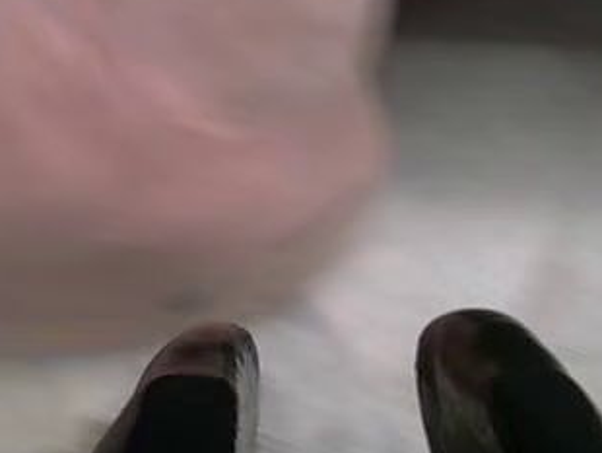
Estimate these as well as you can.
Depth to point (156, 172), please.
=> roughly 38.8 cm
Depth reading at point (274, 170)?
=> roughly 41.6 cm
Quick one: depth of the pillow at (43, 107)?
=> roughly 36.3 cm
